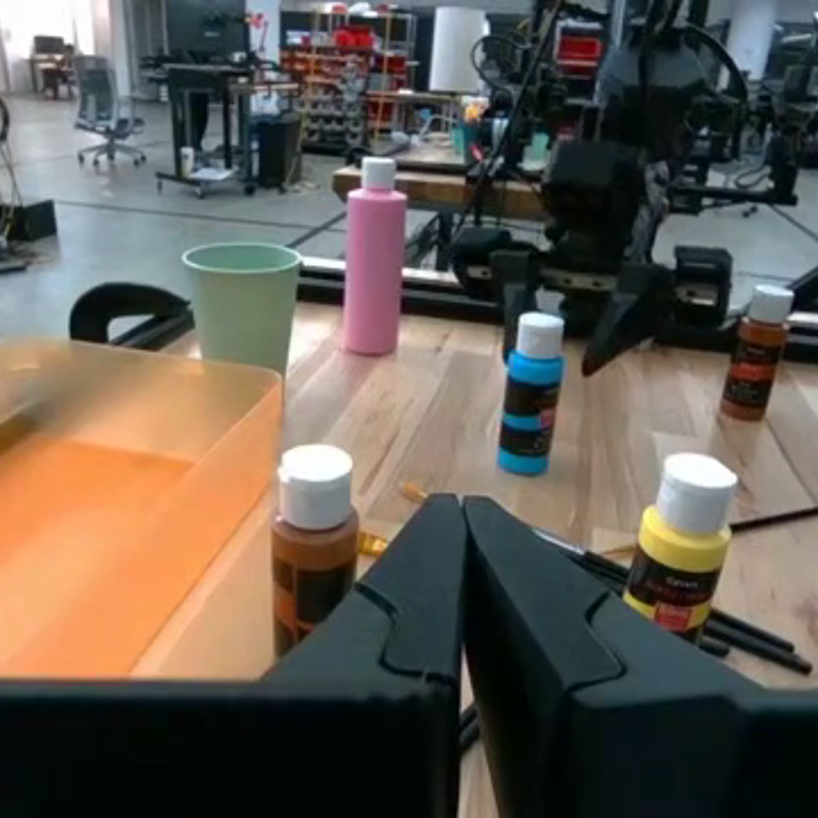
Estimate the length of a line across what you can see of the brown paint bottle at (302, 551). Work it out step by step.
Actual size ≈ 3.0 cm
Endpoints: (273, 551), (355, 551)
Apparent size = 355 − 273 = 82 px
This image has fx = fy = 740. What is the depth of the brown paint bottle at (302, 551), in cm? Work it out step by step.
Distance = focal length × actual size ÷ apparent size = 740 × 3.0 ÷ 82 = 27.1 cm
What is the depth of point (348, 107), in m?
4.436
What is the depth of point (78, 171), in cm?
465.9
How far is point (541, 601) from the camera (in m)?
0.072
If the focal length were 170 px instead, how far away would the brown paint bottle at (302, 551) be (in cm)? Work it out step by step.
Distance = focal length × actual size ÷ apparent size = 170 × 3.0 ÷ 82 = 6.2 cm
